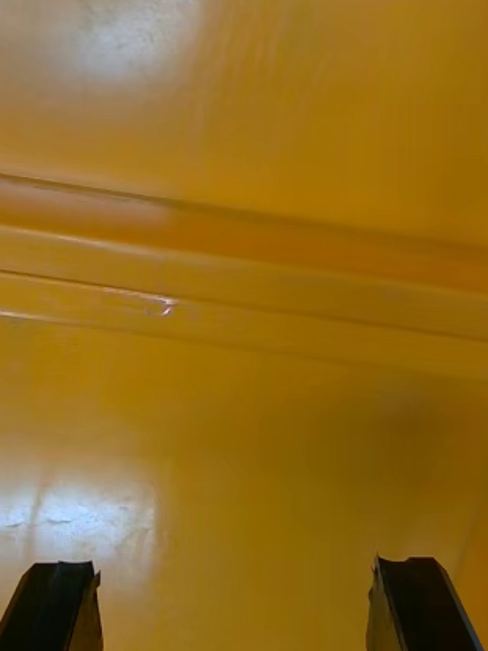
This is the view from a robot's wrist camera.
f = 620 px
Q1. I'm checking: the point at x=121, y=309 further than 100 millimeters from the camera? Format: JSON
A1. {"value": true}

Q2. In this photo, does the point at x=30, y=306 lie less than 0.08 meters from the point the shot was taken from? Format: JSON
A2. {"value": false}

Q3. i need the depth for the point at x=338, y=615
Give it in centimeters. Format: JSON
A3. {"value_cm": 32.0}

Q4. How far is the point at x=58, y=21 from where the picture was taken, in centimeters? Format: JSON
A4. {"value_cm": 22.6}

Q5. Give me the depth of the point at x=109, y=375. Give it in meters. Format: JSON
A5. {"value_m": 0.274}

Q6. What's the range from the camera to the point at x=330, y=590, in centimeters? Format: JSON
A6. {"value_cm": 31.5}

